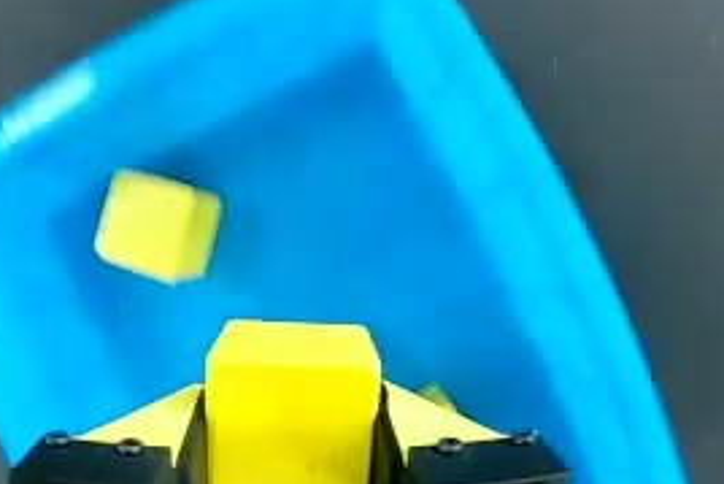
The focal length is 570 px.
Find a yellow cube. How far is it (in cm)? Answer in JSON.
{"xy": [158, 220], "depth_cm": 18.0}
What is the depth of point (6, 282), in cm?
17.6
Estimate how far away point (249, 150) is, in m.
0.208
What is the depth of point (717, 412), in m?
0.173
